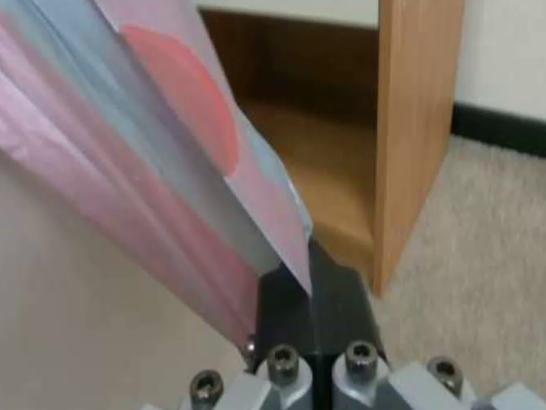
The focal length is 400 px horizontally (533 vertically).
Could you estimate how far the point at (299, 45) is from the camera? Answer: 84.0 cm
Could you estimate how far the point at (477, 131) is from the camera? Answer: 76.1 cm
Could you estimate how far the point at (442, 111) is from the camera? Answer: 66.0 cm
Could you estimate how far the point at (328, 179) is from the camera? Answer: 62.0 cm
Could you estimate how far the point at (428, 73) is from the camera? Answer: 53.8 cm
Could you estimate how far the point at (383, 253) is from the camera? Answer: 53.3 cm
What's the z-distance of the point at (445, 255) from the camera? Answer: 60.5 cm
